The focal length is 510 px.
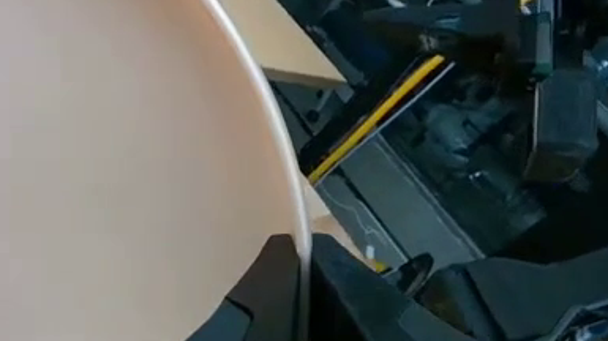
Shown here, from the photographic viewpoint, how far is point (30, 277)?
134 mm

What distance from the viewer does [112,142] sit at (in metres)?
0.127

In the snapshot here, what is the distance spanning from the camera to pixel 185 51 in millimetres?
115

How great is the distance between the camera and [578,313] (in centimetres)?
38.2

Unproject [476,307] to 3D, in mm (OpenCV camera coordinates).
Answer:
(121, 97, 380)

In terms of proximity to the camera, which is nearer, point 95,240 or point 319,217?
point 95,240

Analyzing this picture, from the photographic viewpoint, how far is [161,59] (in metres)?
0.117

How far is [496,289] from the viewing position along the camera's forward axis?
38.5 cm

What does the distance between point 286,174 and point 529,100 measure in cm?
16.9

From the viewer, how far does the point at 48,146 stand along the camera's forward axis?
0.129 metres

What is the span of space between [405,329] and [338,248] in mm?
32

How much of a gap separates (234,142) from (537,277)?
1.135ft

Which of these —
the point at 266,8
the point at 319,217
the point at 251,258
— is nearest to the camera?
the point at 251,258

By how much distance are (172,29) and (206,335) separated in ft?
0.250

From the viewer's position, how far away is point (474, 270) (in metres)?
0.392

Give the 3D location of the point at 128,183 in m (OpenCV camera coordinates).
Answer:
(-0.046, 0.003, 0.128)

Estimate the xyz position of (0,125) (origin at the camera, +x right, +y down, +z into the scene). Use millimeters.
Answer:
(-81, -12, 128)

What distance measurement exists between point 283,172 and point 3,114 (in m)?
0.080

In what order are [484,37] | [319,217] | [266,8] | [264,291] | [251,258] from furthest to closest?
1. [266,8]
2. [319,217]
3. [484,37]
4. [251,258]
5. [264,291]

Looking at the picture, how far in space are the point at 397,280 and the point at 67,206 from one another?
49.4 cm

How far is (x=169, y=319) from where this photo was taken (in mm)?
127

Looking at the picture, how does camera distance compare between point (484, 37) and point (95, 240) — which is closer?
point (95, 240)

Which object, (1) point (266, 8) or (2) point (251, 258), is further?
(1) point (266, 8)
